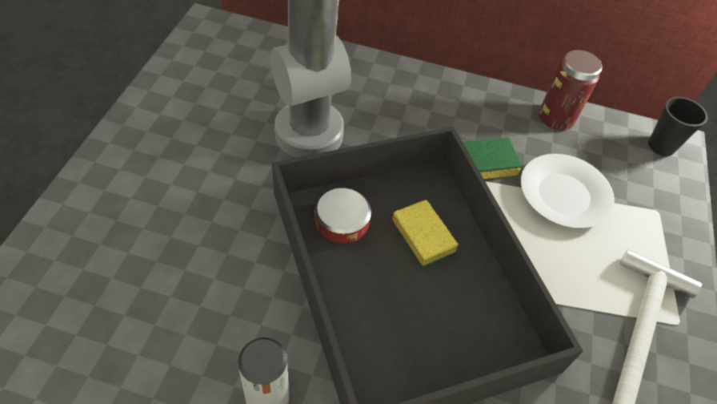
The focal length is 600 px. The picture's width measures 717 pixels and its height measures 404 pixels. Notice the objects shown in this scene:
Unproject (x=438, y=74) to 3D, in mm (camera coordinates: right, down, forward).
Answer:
(154, -245, 1152)

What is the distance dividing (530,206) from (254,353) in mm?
535

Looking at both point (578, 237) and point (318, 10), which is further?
point (578, 237)

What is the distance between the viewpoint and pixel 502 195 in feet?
3.221

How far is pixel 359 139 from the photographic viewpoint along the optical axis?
1.034m

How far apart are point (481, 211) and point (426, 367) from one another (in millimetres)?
260

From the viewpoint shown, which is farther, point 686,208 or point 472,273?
point 686,208

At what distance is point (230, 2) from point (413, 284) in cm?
85.5

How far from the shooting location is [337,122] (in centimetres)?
100.6

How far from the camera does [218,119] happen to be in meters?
1.036

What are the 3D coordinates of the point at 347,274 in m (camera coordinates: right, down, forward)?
(-0.016, 0.106, 0.868)

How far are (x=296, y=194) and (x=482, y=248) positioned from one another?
303mm

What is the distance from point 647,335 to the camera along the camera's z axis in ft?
2.689

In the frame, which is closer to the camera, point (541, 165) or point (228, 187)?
point (228, 187)

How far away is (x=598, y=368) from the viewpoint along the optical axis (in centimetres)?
81.4

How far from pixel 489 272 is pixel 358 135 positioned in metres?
0.330

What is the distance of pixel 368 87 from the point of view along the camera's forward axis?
1115 mm

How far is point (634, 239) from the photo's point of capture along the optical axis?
0.949 metres

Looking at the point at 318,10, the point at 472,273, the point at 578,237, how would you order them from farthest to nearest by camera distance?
the point at 578,237, the point at 472,273, the point at 318,10

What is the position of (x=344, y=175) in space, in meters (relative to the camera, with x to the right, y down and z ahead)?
(-0.023, -0.043, 0.960)

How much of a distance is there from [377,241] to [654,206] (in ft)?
1.570

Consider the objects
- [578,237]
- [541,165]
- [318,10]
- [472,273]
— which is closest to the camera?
[318,10]

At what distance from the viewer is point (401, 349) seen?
80.5 cm
